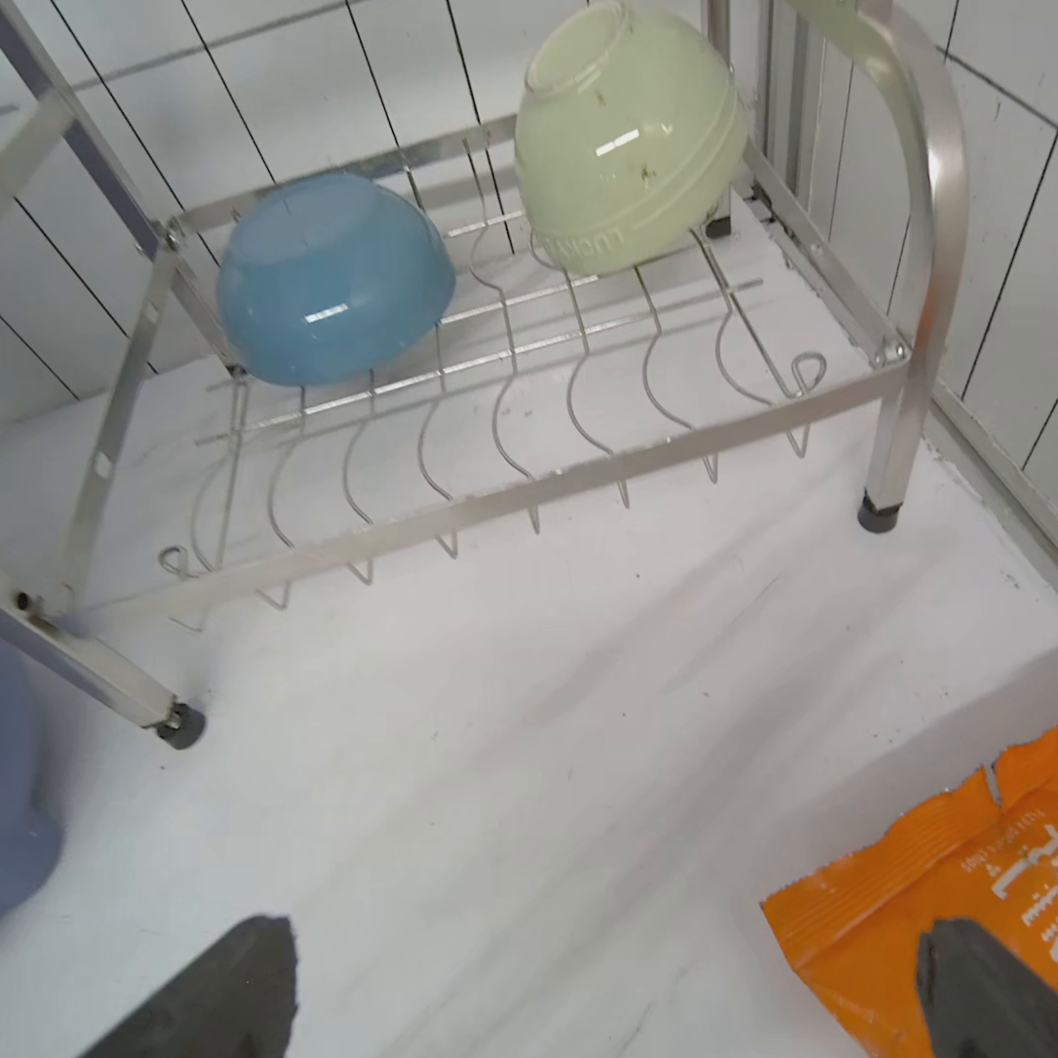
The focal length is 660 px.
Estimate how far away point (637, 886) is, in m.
0.220
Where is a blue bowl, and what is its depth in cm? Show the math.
Location: (333, 271)
Edges: (227, 334), (430, 223)
Apparent span = sqrt((430 - 227)^2 + (334 - 223)^2) = 231 px
True span: about 10.4 cm
Distance from the camera = focal length * true span / apparent span = 660 * 10.4 / 231 = 29.7 cm
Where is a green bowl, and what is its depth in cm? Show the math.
Location: (632, 121)
Edges: (517, 121), (737, 164)
Apparent span = sqrt((737 - 517)^2 + (164 - 121)^2) = 224 px
True span: about 9.7 cm
Distance from the camera = focal length * true span / apparent span = 660 * 9.7 / 224 = 28.6 cm
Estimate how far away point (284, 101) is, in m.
0.362
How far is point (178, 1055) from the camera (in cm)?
7.4
